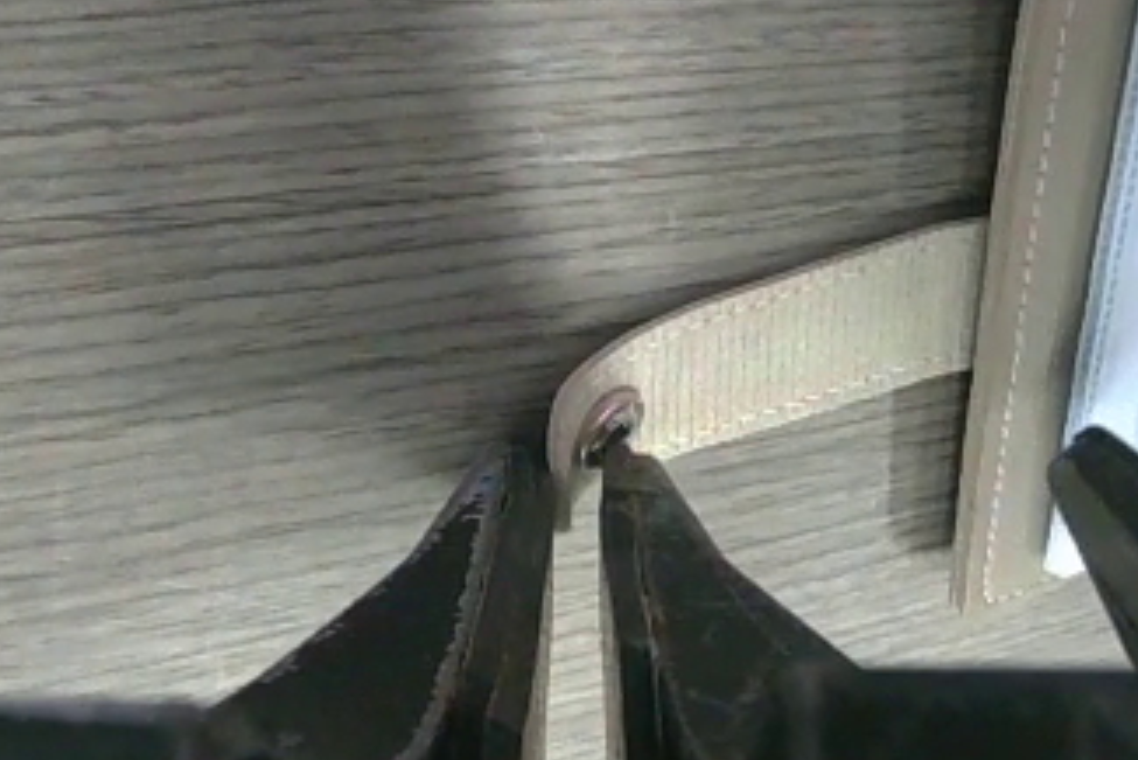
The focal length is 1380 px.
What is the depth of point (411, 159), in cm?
12.6
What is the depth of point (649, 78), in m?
0.132
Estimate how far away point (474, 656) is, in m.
0.089
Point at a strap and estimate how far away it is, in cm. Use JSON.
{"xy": [870, 320], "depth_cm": 15.8}
